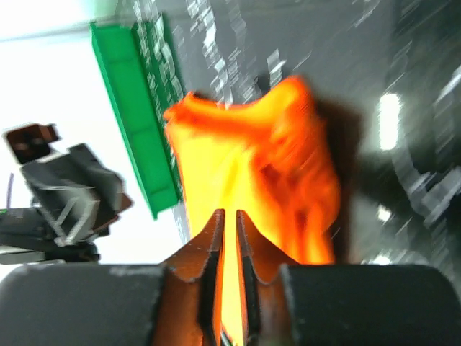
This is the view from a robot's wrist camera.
**Question:** How far away is the orange cloth at x=255, y=158 from the hand's fingertips? Answer in cm. Tell me briefly.
**Answer:** Something like 3.6cm.

